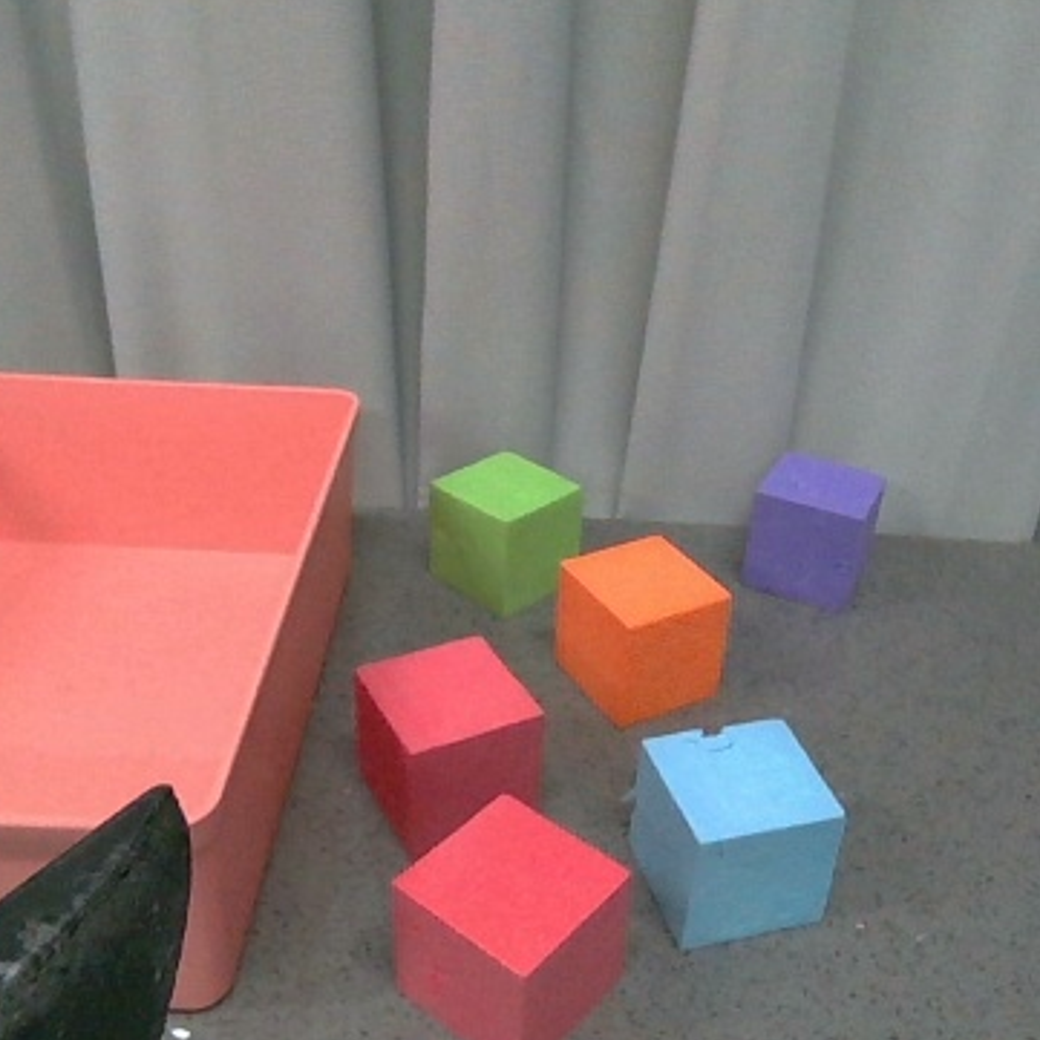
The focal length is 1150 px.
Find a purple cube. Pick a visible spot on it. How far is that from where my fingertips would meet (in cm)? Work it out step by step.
Where the fingertips would meet: at (670, 831), depth: about 10.2 cm
Purple cube: at (816, 505), depth: about 62.5 cm
Forward = object depth - fingertip depth = 62.5 - 10.2 = 52.3 cm
Right of the fingertips: about 13.2 cm
Down from the fingertips: about -8.2 cm
Distance = sqrt(forward^2 + right^2 + down^2) = sqrt(52.3^2 + 13.2^2 + (-8.2)^2) = 54.6 cm
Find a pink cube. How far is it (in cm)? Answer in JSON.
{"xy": [514, 908], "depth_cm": 38.1}
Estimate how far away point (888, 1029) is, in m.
0.42
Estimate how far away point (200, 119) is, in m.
0.61
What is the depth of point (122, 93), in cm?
60.1
